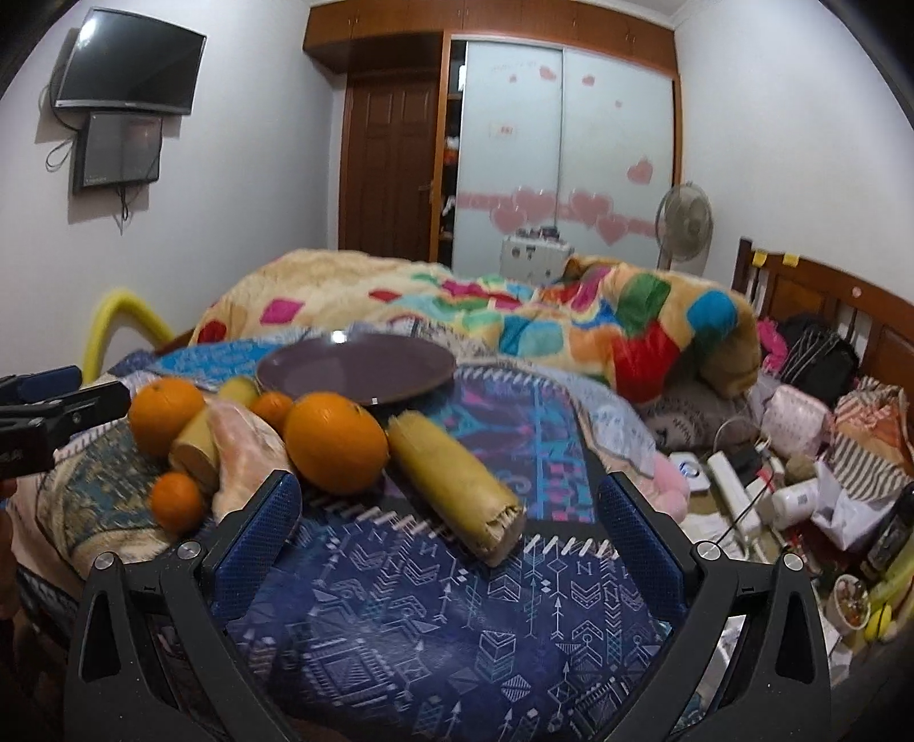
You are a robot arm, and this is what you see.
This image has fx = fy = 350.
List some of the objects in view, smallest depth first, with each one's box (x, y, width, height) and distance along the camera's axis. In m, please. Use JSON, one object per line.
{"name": "orange fruit", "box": [149, 472, 58, 63], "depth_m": 0.137}
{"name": "yellow corn cob", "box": [388, 411, 138, 155], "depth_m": 0.154}
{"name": "raw chicken piece", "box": [208, 398, 84, 124], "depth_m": 0.172}
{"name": "orange fruit", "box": [284, 393, 105, 102], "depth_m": 0.175}
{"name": "orange fruit", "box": [127, 378, 78, 80], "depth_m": 0.181}
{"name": "orange fruit", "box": [248, 392, 46, 43], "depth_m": 0.229}
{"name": "purple plate", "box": [256, 330, 200, 76], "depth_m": 0.356}
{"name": "white case", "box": [668, 452, 43, 41], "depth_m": 0.516}
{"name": "colorful blanket", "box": [193, 250, 567, 152], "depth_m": 0.681}
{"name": "electric fan", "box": [655, 182, 58, 79], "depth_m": 1.341}
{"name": "white case", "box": [500, 235, 74, 50], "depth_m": 1.705}

